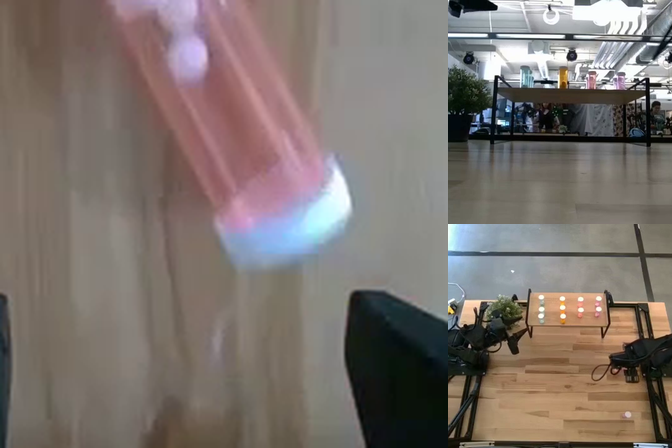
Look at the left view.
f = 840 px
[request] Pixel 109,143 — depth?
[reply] 17.5 centimeters
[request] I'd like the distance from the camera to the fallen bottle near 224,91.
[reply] 17.4 centimeters
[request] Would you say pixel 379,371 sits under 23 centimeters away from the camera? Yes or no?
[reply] yes
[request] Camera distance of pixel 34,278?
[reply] 18.5 centimeters
